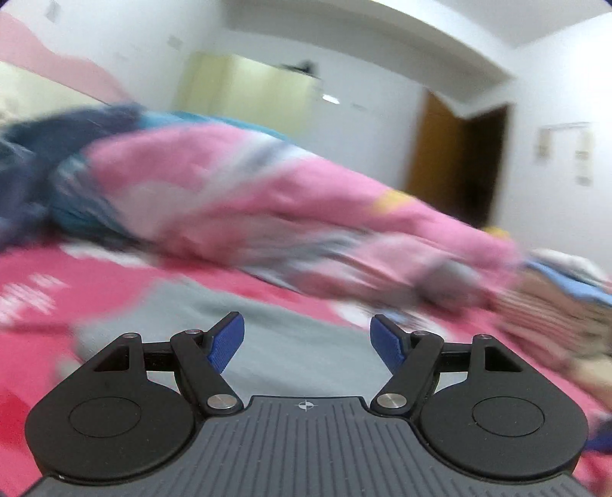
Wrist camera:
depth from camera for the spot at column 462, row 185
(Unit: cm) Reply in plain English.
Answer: It's roughly 247.7 centimeters from the lens.
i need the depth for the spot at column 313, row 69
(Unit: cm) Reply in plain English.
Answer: Depth: 201.5 centimeters.
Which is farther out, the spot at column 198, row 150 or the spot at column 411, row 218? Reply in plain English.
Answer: Probably the spot at column 411, row 218.
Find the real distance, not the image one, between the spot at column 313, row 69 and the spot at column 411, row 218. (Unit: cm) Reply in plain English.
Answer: Roughly 196.1 centimeters in a straight line.
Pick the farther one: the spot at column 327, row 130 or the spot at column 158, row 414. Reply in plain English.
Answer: Looks like the spot at column 327, row 130.
